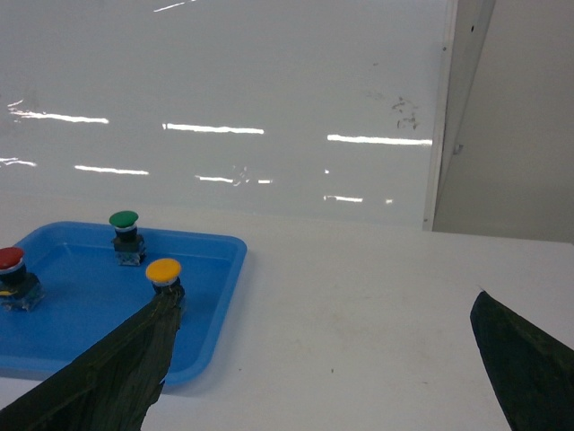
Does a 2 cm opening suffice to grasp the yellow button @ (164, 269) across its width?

nope

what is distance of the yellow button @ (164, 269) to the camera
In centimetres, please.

The depth is 40.7 cm.

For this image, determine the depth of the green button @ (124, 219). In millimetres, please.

493 mm or so.

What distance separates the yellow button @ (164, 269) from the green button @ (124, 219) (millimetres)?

roughly 135 mm

